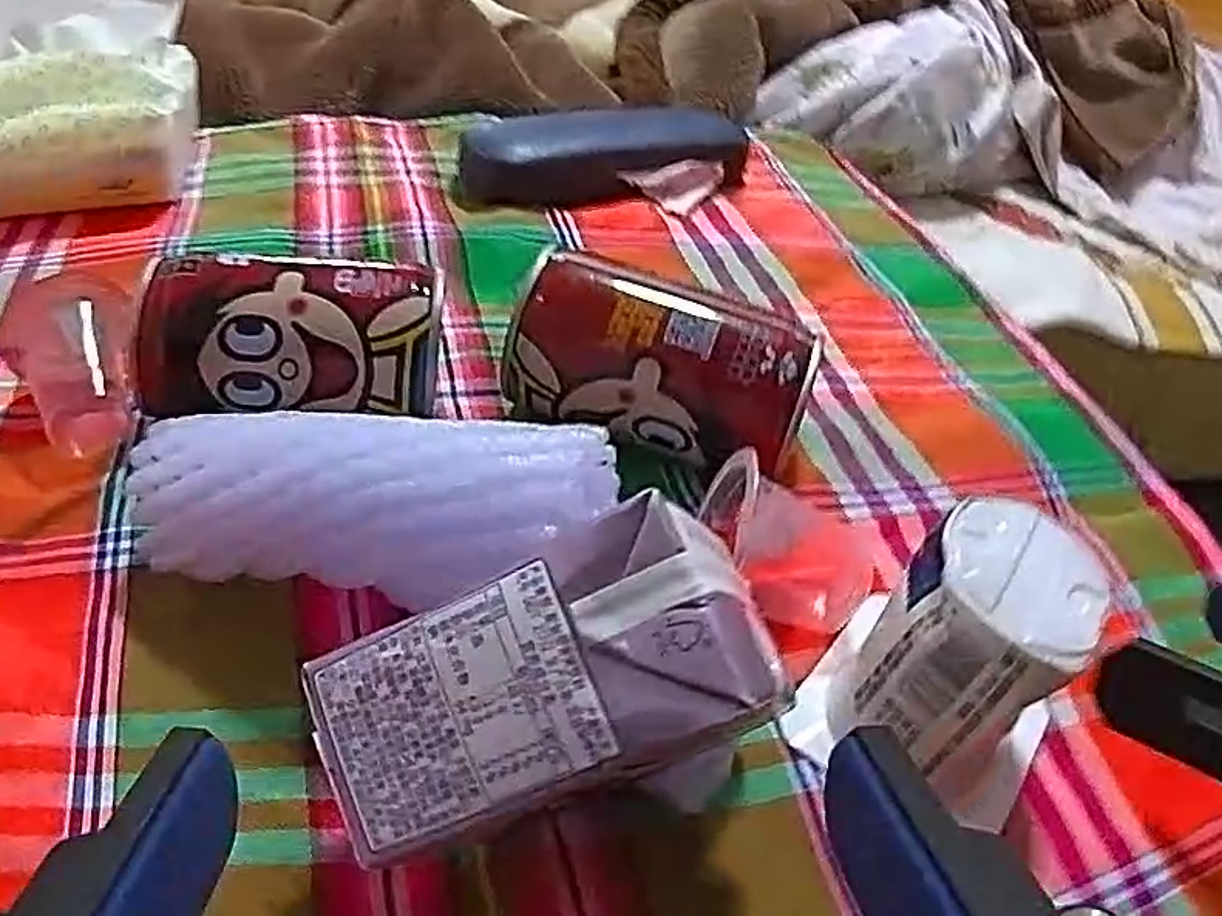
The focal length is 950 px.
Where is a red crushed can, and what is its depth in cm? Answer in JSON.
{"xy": [689, 374], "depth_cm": 25.2}
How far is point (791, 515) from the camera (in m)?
0.227
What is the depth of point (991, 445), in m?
0.308
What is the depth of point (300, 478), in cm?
19.1
